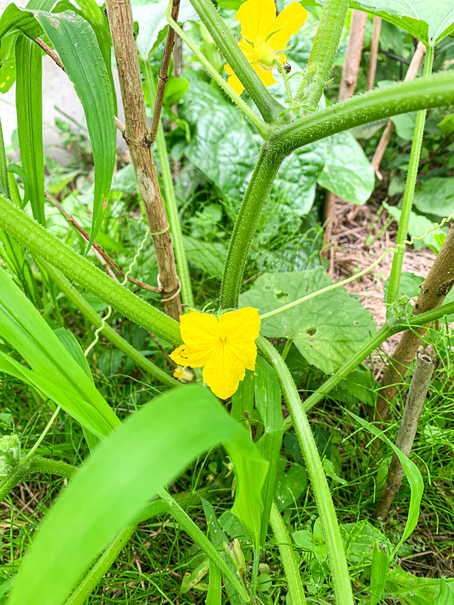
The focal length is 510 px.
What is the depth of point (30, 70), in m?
0.267
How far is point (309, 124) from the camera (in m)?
0.199
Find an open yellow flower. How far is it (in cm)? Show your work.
Position in the image: (220, 347)
Opposite edges: (203, 375), (252, 308)
Apparent size = √((252 - 203)² + (375 - 308)²) = 83 px
Physical size ≈ 3.7 cm
Depth = focal length × physical size / apparent size = 510 × 3.7 / 83 = 22.7 cm
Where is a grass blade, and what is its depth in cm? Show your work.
Position in the image: (272, 430)
Opposite edges: (263, 358), (263, 545)
Apparent size = 545 - 358 = 187 px
Physical size ≈ 8.5 cm
Depth = focal length × physical size / apparent size = 510 × 8.5 / 187 = 23.2 cm
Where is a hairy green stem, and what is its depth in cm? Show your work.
Position in the image: (408, 194)
Opposite edges: (388, 311), (432, 46)
Apparent size = √((432 - 388)² + (311 - 46)²) = 269 px
Physical size ≈ 15.4 cm
Depth = focal length × physical size / apparent size = 510 × 15.4 / 269 = 29.2 cm
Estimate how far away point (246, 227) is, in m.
0.241
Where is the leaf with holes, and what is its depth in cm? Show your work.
Position in the image: (311, 317)
Opposite edges: (254, 284), (362, 344)
Apparent size = √((362 - 254)² + (344 - 284)²) = 124 px
Physical size ≈ 7.9 cm
Depth = focal length × physical size / apparent size = 510 × 7.9 / 124 = 32.5 cm
